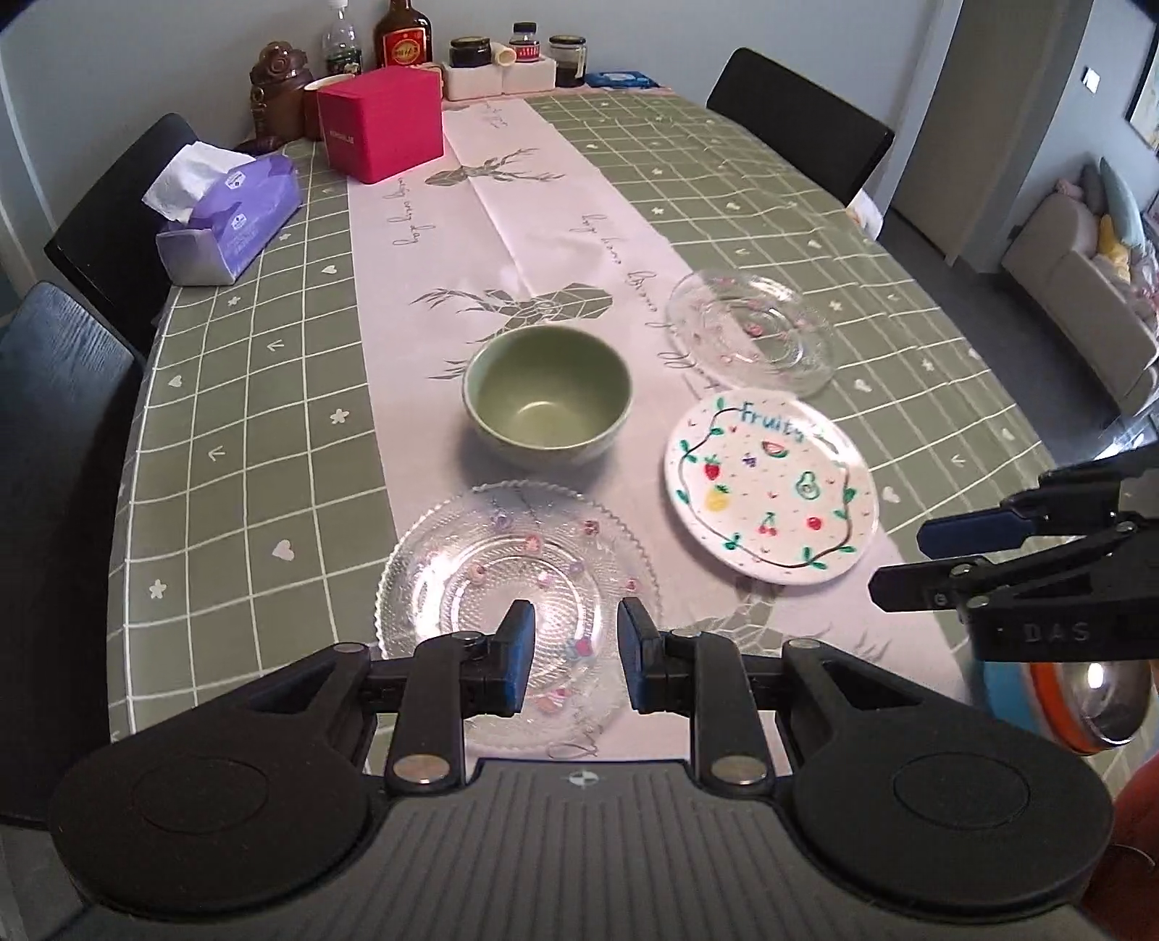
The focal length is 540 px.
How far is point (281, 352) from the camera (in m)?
0.38
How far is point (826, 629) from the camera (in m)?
0.29
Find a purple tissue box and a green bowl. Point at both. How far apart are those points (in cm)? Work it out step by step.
Purple tissue box: pixel (243, 211), depth ≈ 41.4 cm
Green bowl: pixel (545, 393), depth ≈ 35.3 cm
Gap across the image ≈ 38.2 cm
Depth gap = 41.4 − 35.3 = 6.1 cm
Total distance = √(gap across the image² + depth gap²) = √(38.2² + 6.1²) = 38.7 cm
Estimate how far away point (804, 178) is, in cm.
63.4
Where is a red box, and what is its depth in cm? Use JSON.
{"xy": [380, 119], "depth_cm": 48.8}
